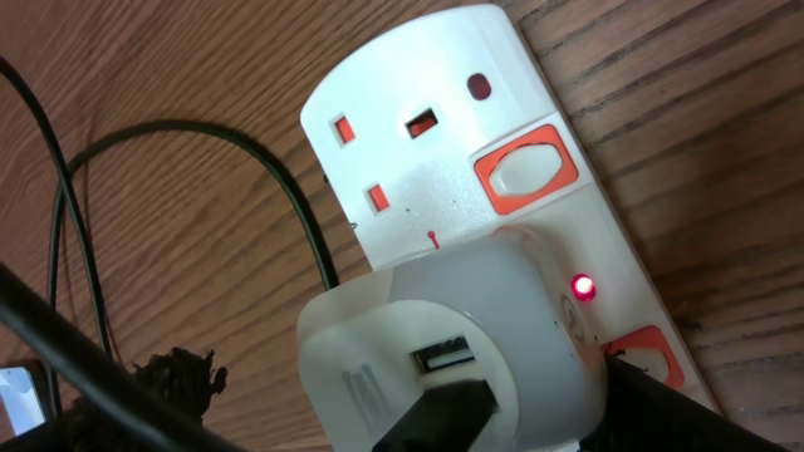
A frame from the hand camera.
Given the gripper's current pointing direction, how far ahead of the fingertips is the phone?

Approx. 156 mm.

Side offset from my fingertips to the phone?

Left: 289 mm.

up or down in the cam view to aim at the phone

Down.

